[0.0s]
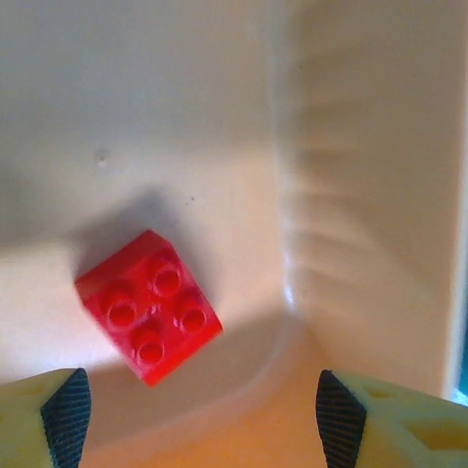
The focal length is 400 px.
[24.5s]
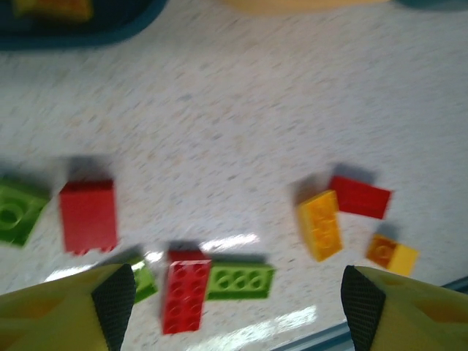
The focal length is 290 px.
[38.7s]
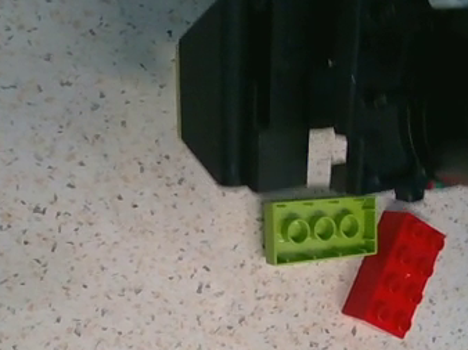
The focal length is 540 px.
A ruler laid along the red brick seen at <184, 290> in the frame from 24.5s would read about 6.1 cm.
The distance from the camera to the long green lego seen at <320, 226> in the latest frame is 28.1 cm.
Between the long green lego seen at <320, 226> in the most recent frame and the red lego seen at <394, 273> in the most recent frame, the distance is 4.9 cm.
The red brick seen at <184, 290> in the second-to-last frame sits 21.9 cm from the camera.
